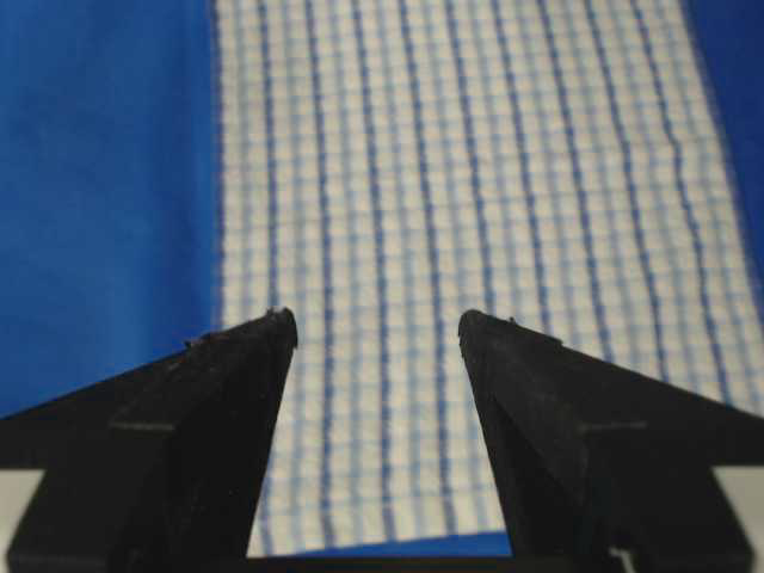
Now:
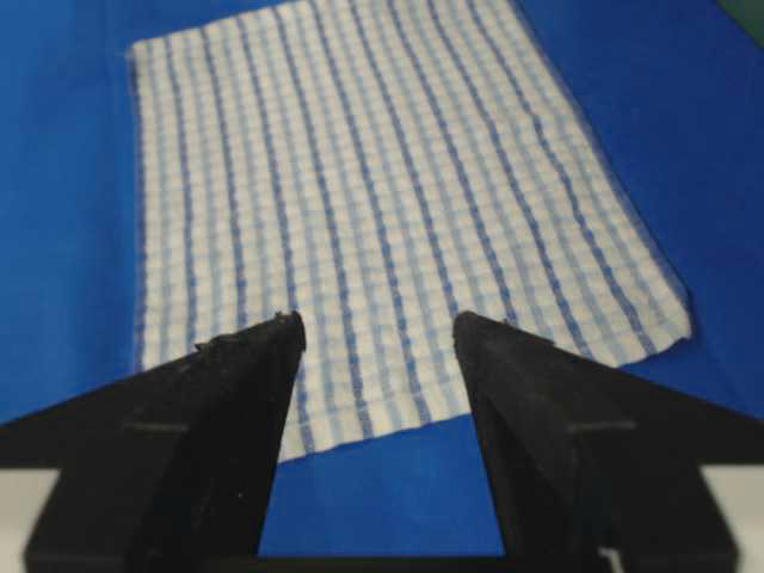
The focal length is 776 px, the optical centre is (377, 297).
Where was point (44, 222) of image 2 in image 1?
[113, 185]
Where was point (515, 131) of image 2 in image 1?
[651, 162]
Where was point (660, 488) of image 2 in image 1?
on the gripper
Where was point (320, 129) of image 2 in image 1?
[431, 111]
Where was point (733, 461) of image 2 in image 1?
on the gripper
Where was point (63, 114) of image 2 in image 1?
[131, 23]
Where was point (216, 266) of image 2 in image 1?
[306, 285]
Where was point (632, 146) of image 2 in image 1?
out of view
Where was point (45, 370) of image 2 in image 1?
hidden
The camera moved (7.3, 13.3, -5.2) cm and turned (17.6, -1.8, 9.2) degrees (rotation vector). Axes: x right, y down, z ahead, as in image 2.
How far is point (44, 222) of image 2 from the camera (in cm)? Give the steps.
In image 1: (113, 185)
Lens distortion: small
Without the rotation = (113, 185) rotated by (-17.6, 1.8, -9.2) degrees = (142, 466)
Parallax in y = 466 - 222 = 244 px
Pixels from centre = 466 - 297 = 169 px
Depth = (focal length * move down - pixels from centre * move ahead) / parallax = (776 * 13.3 - 169 * (-5.2)) / 244 = (10320.8 - (-878.8)) / 244 = 11199.6 / 244 = 45.9 cm
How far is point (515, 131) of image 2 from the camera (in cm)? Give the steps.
In image 1: (651, 162)
Lens distortion: small
Without the rotation = (651, 162) rotated by (-17.6, 1.8, -9.2) degrees = (669, 357)
Parallax in y = 357 - 131 = 226 px
Pixels from centre = 357 - 297 = 60 px
Depth = (focal length * move down - pixels from centre * move ahead) / parallax = (776 * 13.3 - 60 * (-5.2)) / 226 = (10320.8 - (-312)) / 226 = 10632.8 / 226 = 47.0 cm
